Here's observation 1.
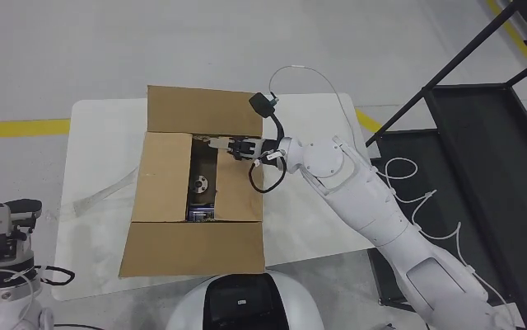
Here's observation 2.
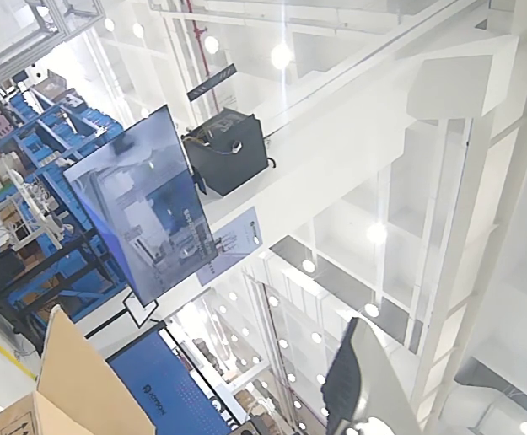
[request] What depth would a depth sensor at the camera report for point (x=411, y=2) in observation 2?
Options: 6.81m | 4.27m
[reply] 4.27m
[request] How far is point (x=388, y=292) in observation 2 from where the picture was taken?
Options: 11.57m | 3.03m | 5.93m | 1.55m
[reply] 5.93m
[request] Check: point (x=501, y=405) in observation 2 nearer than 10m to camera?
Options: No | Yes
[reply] Yes
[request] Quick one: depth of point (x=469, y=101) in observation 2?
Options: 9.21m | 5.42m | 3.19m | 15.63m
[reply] 3.19m
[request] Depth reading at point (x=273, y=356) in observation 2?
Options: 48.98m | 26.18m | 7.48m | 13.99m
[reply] 7.48m
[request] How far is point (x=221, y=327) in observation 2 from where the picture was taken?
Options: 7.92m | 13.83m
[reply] 7.92m
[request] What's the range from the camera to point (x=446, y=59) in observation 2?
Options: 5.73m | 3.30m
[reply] 3.30m
